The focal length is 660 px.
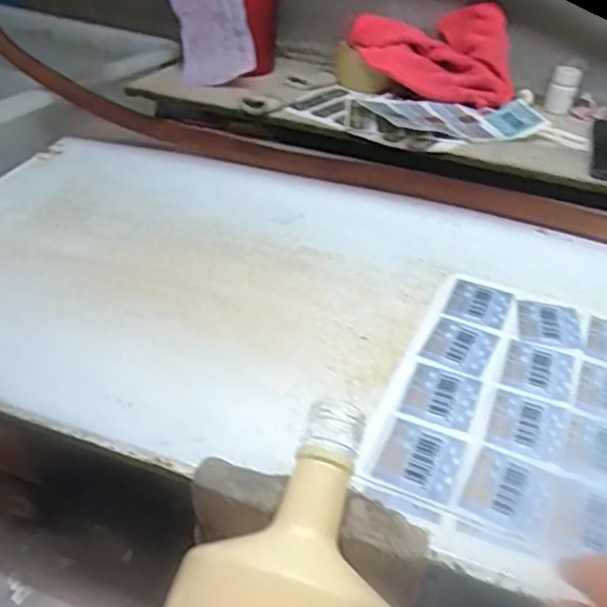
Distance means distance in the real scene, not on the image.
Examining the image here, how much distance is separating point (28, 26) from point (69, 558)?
651mm

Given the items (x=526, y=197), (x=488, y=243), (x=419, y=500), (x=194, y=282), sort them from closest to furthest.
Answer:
(x=419, y=500) → (x=194, y=282) → (x=488, y=243) → (x=526, y=197)

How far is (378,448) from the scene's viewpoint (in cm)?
38.1

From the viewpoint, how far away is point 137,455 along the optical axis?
1.232 ft

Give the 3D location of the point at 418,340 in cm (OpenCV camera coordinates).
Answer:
(7.9, 2.6, 45.7)

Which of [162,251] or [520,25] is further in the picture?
[520,25]

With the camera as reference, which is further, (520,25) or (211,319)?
(520,25)

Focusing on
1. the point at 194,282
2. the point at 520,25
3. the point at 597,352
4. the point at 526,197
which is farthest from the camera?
the point at 520,25

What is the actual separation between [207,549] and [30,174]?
45.6cm

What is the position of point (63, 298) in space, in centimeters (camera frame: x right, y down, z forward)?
(-17.5, -0.4, 48.3)

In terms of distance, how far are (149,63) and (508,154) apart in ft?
1.38

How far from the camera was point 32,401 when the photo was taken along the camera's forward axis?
413mm

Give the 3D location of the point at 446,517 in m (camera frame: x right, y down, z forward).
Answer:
(0.076, 0.114, 0.347)

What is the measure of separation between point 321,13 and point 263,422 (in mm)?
610

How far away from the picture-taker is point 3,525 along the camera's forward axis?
1.547 ft

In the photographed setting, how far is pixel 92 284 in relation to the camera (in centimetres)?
49.7

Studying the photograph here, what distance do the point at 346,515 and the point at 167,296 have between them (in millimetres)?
241

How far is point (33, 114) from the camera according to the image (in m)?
0.63

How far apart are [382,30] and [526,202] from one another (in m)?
0.30

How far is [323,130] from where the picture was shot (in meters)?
0.68

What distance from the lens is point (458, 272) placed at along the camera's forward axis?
0.52m

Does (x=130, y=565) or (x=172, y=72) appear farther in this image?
(x=172, y=72)

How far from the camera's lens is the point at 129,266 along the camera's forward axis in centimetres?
51.5
